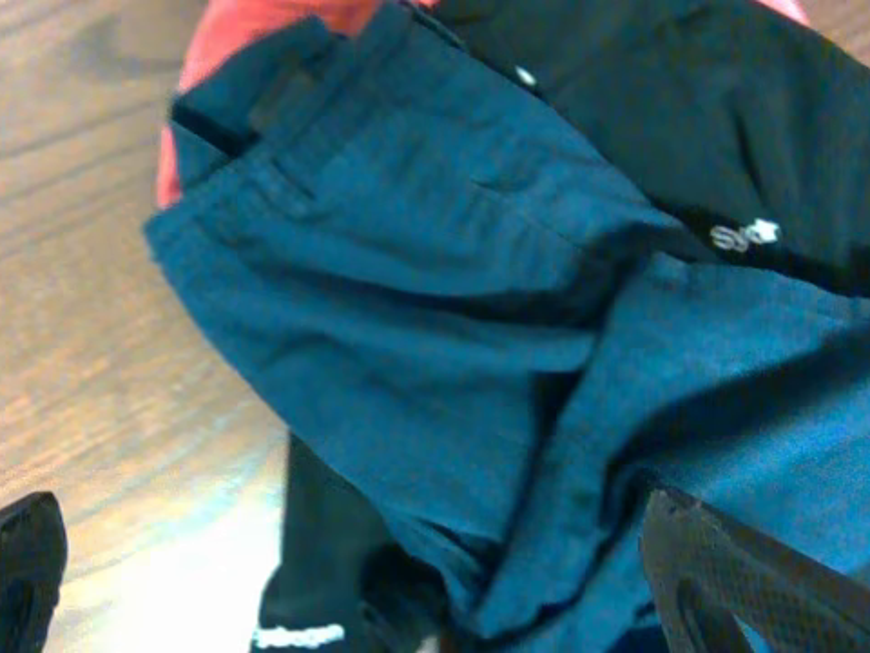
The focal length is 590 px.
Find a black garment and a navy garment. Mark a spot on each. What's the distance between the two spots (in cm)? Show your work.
Black garment: pixel (738, 116), depth ≈ 31.9 cm
Navy garment: pixel (488, 327), depth ≈ 26.6 cm
Gap in the image plane ≈ 18.9 cm
Depth gap = 31.9 − 26.6 = 5.3 cm
Straight-line distance = √(gap in the image plane² + depth gap²) = √(18.9² + 5.3²) = 19.6 cm
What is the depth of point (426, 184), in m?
0.277
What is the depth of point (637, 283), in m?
0.260
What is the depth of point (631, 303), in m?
0.258
